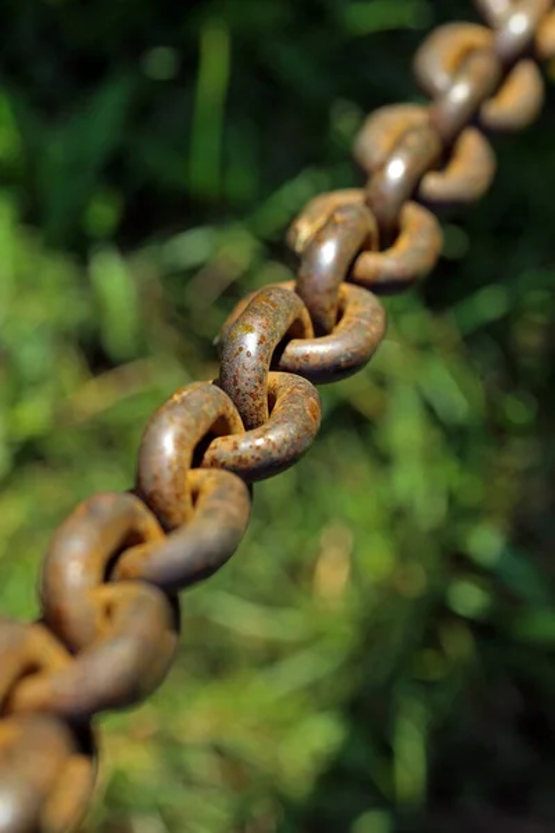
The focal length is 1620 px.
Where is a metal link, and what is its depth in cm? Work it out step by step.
Pixel: (335, 345)
Edge pixels: (225, 329), (385, 326)
Span in pixels = sqrt((385 - 225)^2 + (329 - 326)^2) = 160 px
Real span ≈ 4.2 cm
Distance from the camera = focal length * real span / span in pixels = 1620 * 4.2 / 160 = 42.5 cm
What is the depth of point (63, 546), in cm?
36.0
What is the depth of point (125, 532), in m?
0.371
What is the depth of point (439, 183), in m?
0.491
